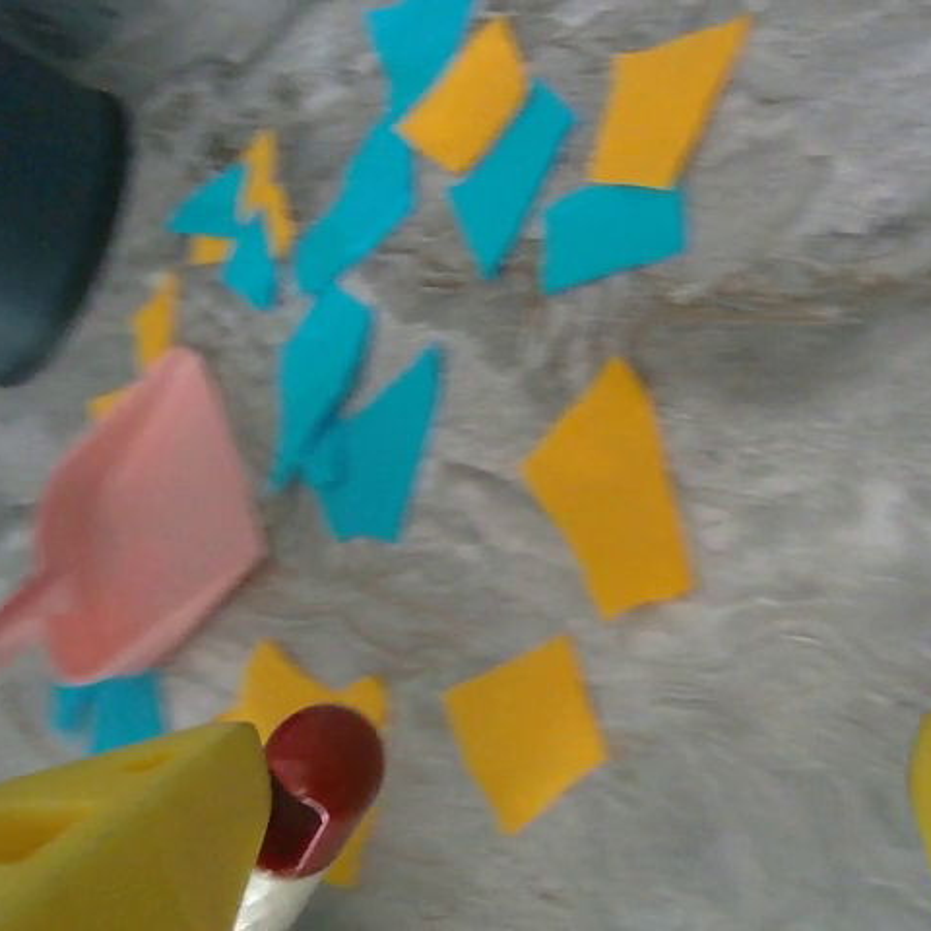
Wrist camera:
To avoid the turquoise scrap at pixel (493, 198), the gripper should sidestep right.
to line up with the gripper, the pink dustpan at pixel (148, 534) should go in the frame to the right.
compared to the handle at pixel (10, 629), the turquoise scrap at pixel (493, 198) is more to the right in this shot.
